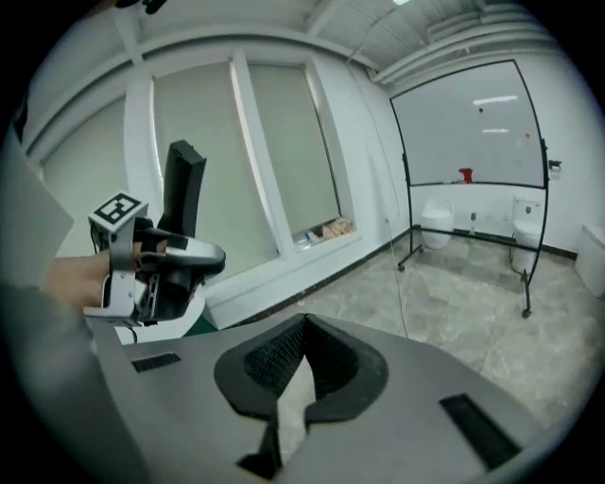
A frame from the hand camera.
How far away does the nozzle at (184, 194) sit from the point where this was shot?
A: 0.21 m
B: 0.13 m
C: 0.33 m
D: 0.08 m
B: 0.13 m
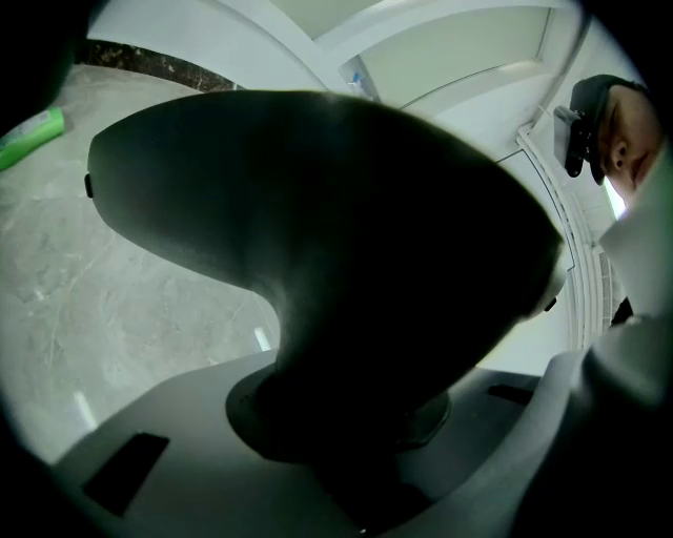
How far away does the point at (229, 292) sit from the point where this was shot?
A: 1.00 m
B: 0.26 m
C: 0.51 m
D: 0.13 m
B: 0.26 m
